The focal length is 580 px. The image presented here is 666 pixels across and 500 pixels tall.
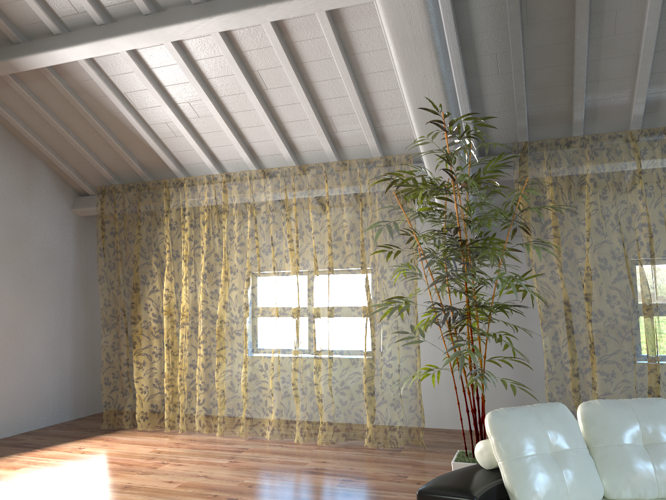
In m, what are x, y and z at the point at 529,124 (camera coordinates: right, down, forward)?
(1.64, -1.04, 4.81)

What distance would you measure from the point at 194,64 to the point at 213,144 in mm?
996

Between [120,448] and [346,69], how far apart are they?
3.81 metres

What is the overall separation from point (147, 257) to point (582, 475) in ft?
49.1

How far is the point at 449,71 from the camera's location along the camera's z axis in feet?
12.9

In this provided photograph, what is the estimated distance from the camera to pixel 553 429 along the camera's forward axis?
8.39 ft

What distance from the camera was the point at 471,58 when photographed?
4.31 meters

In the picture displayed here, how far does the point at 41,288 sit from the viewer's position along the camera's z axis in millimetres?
6159

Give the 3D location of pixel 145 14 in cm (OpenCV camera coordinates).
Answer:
(-140, -175, 429)

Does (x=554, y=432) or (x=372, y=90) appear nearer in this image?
(x=554, y=432)

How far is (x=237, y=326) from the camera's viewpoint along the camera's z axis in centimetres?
1447

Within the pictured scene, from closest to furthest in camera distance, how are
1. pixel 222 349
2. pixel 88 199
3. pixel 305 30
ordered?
pixel 305 30, pixel 88 199, pixel 222 349

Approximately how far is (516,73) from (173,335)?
2036 cm

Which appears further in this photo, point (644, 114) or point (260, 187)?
point (260, 187)

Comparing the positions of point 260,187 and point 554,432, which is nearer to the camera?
point 554,432

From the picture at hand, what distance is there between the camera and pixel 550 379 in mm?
10102

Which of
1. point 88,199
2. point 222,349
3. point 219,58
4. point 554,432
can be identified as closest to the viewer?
point 554,432

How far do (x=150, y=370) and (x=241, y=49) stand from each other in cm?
1264

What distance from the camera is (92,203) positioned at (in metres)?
6.52

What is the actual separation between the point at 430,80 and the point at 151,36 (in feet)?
6.75

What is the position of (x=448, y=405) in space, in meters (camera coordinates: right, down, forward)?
(1.14, 1.53, 5.70)

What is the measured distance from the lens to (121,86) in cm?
508

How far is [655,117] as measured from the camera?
4.56 metres
